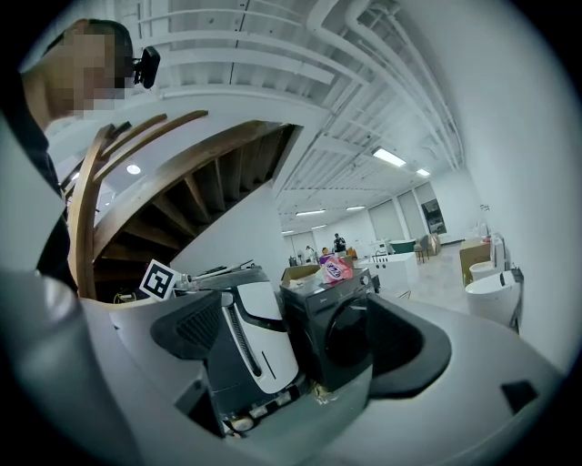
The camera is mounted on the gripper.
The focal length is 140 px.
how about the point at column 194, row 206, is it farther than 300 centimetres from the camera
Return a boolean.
false

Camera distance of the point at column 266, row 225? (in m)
2.185 metres

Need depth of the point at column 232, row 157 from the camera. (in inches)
44.5 inches

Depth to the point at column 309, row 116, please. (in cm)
113.7 centimetres

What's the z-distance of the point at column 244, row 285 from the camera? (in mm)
717 millimetres

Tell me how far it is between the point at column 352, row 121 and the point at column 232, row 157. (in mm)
1385 millimetres

